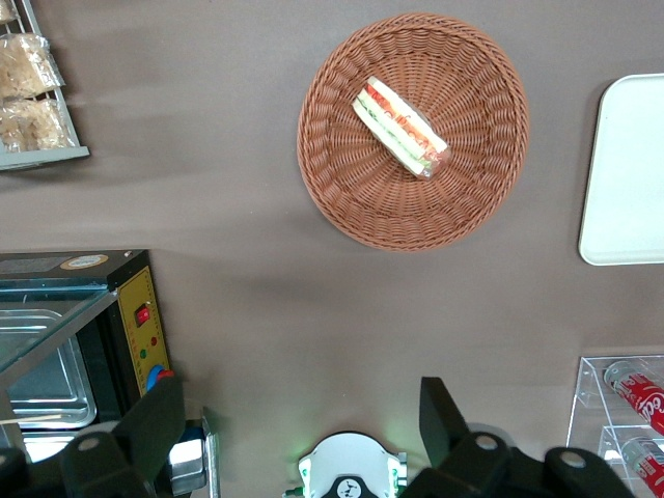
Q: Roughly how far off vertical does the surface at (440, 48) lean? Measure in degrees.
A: 27
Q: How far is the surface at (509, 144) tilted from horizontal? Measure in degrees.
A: 62
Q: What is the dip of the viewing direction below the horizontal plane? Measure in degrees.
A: 72
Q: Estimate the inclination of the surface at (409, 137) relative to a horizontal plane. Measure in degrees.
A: 44
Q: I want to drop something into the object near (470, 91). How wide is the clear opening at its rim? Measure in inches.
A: 11
